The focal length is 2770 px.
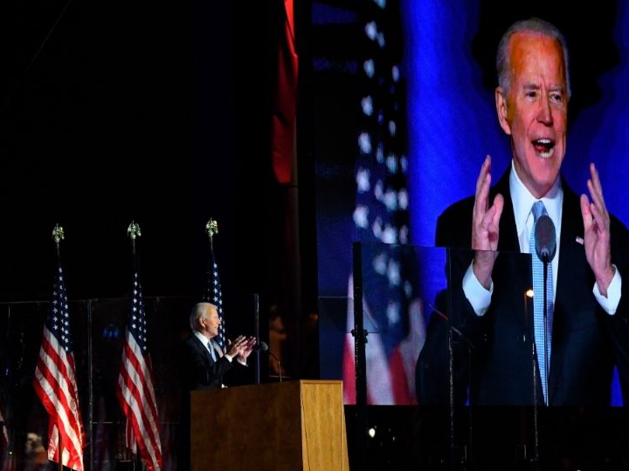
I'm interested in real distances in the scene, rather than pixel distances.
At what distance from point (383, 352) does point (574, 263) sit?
6.80m

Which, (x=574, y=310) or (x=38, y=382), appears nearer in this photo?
(x=38, y=382)

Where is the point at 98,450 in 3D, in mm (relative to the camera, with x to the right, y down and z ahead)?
(-1435, 1429, 18417)

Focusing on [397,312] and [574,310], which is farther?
[574,310]

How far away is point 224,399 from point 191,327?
4.29m

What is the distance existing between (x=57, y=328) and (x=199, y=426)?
4.72m

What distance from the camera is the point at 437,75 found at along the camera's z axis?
68.7 ft

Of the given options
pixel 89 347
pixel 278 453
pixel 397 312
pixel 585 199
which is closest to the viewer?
pixel 278 453

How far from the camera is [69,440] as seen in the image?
60.2 feet

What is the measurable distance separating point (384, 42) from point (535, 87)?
2093mm

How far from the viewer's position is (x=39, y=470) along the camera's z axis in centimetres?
1828

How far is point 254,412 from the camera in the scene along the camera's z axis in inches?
519

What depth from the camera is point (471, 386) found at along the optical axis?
52.5 feet

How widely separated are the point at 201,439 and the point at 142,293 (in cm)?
719

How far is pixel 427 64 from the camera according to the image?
2087 centimetres

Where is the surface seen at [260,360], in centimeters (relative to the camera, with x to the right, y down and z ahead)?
(-39, 92, 2025)

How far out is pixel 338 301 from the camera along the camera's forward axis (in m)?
19.3

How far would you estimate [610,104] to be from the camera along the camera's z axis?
22.6m

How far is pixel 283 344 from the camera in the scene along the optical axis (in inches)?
785

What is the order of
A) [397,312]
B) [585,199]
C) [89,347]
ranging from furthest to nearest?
[585,199], [89,347], [397,312]

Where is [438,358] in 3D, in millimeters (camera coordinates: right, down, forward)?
(706, 706, 15839)

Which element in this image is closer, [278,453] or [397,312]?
[278,453]

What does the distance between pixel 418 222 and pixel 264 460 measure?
7.67 m
